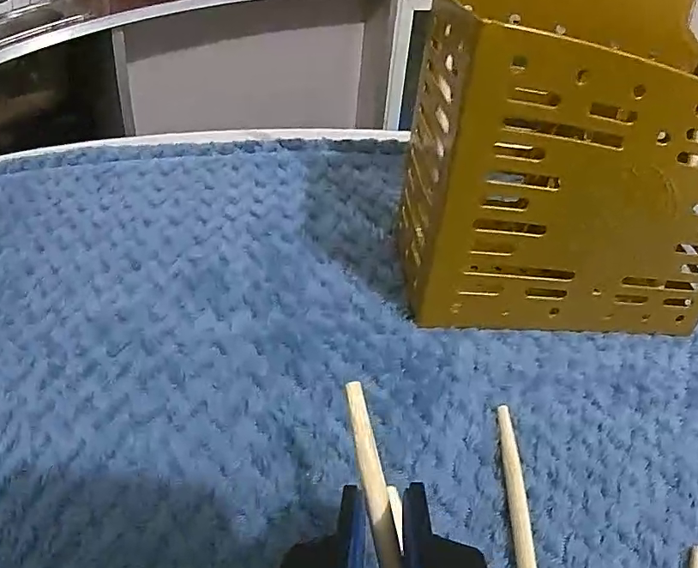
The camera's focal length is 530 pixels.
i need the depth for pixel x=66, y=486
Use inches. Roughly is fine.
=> 6 in
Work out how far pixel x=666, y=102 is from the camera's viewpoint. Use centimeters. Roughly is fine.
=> 16 cm
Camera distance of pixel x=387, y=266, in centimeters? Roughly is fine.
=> 25 cm
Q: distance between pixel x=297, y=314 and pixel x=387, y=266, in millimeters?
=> 54 mm
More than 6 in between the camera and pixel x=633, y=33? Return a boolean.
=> true
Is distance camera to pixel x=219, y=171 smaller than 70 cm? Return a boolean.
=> true
